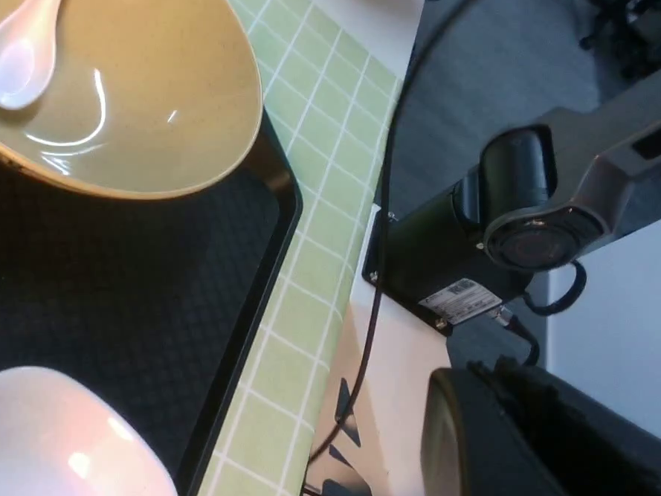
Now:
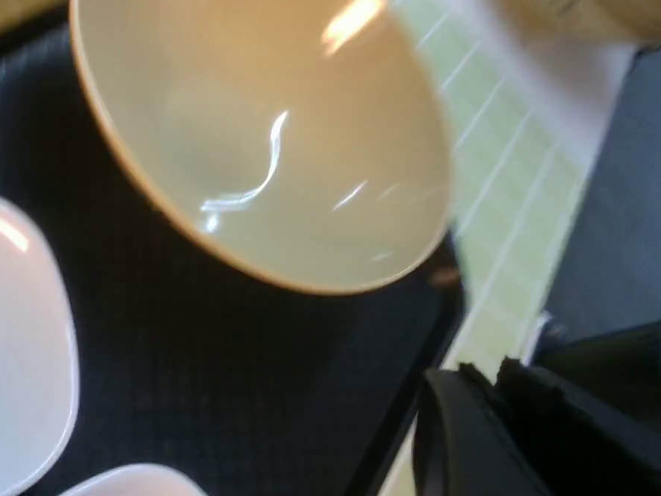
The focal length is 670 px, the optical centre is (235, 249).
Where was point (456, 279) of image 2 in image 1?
[290, 181]
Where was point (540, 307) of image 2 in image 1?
[373, 197]
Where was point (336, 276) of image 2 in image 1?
[164, 183]
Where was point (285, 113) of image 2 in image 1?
[104, 61]
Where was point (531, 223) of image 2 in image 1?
[355, 128]
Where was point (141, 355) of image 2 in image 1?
[8, 288]
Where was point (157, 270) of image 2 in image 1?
[9, 215]
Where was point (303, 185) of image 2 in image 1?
[133, 121]
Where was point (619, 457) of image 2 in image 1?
on the gripper
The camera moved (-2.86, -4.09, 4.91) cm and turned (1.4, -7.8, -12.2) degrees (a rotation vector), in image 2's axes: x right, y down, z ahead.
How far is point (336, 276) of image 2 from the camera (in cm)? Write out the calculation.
Same point in image 1: (164, 183)
Lens distortion: small
Corrected for the turn = (164, 183) rotated by (-1.4, 7.8, 12.2) degrees = (269, 196)
Disparity in y = 196 - 276 = -80 px
Pixels from centre = 196 - 249 = -53 px
Depth = (focal length × move down - pixels from centre × move ahead) / disparity = (670 × (-4.09) - (-53) × 4.91) / (-80) = (-2740.3 - (-260.23)) / (-80) = -2480.07 / (-80) = 31.0 cm
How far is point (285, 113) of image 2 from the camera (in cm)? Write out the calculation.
Same point in image 1: (104, 61)
Lens distortion: small
Corrected for the turn = (104, 61) rotated by (-1.4, 7.8, 12.2) degrees = (237, 67)
Disparity in x = 237 - 285 = -48 px
Pixels from centre = 237 - 235 = 2 px
Depth = (focal length × move right - pixels from centre × move ahead) / disparity = (670 × (-2.86) - 2 × 4.91) / (-48) = (-1916.2 - 9.82) / (-48) = -1926.02 / (-48) = 40.1 cm
